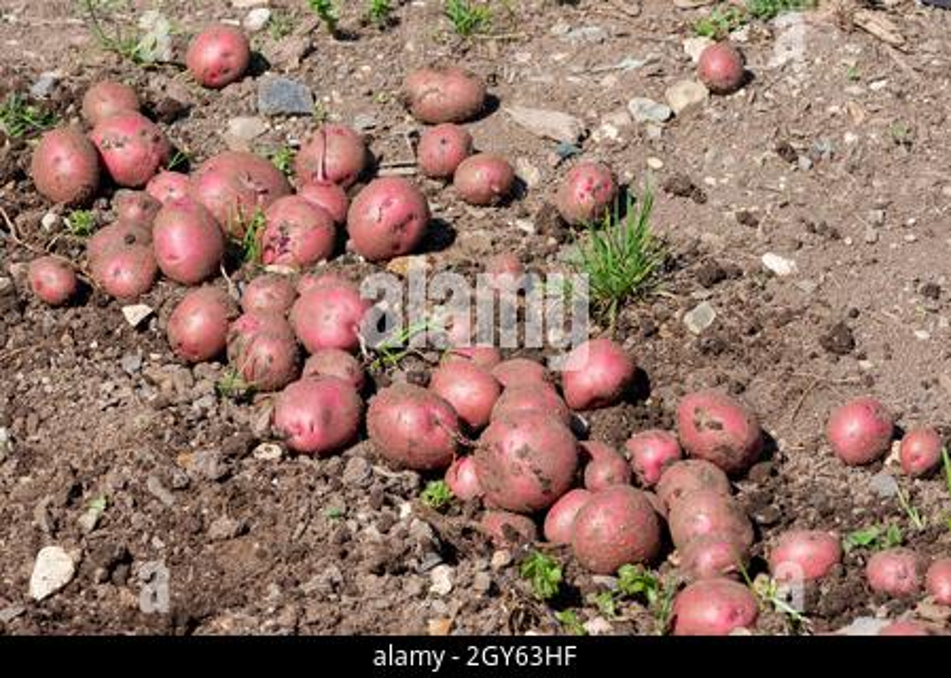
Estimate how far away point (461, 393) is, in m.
4.17
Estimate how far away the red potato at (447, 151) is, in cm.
509.0
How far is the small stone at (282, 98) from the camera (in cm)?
543.4
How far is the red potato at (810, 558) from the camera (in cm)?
385.5
